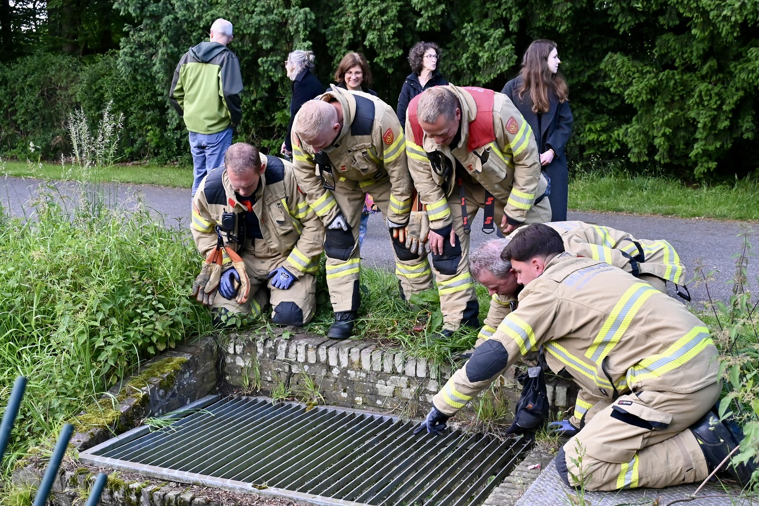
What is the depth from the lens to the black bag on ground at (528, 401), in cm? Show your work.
Opposite edges: (538, 365), (523, 433)
Real size parallel to the image plane ≈ 36.6 cm
Size in the image = sqrt((538 - 523)^2 + (433 - 365)^2) = 70 px
Focal length ≈ 790 px
Distance from the camera = focal length * real size / size in the image = 790 * 36.6 / 70 = 413.1 cm
